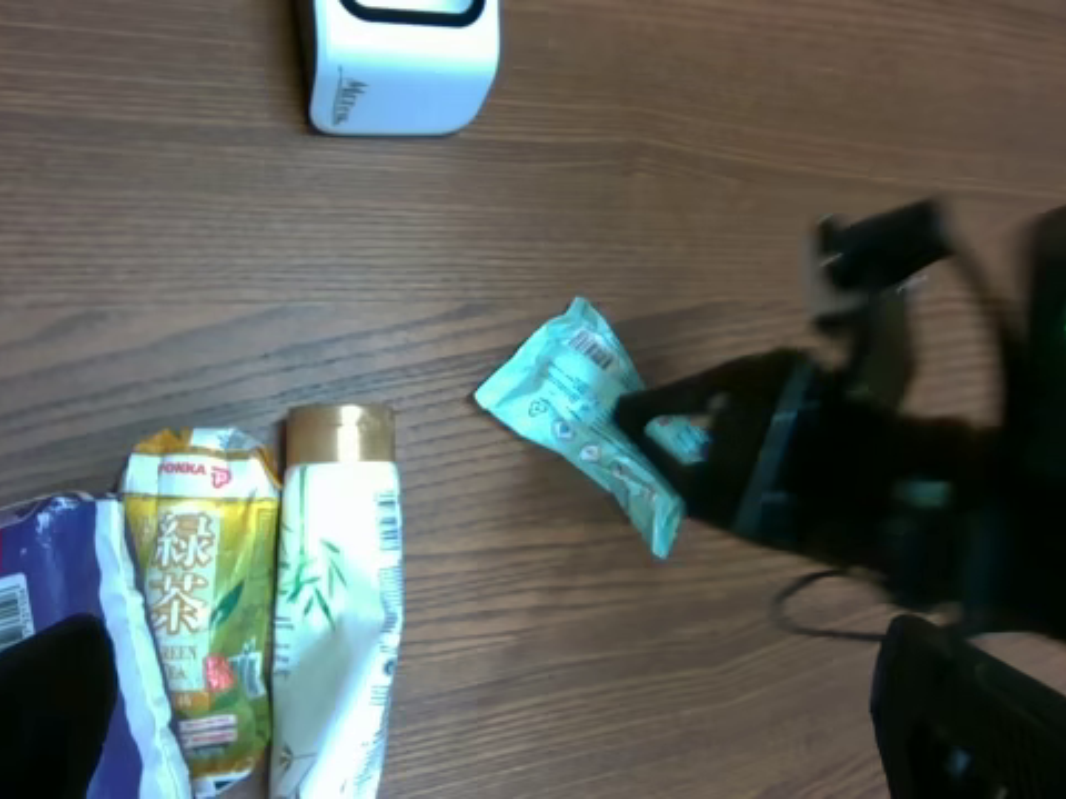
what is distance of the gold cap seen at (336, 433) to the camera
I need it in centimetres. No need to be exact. Estimated at 30 cm.
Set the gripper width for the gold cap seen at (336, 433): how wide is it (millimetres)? I'd say 24 mm.
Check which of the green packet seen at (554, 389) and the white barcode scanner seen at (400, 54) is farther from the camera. The green packet, it's more distant.
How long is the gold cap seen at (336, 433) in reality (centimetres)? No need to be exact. My estimate is 5 cm.
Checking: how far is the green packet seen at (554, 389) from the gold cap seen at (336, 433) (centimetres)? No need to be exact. It's about 13 cm.
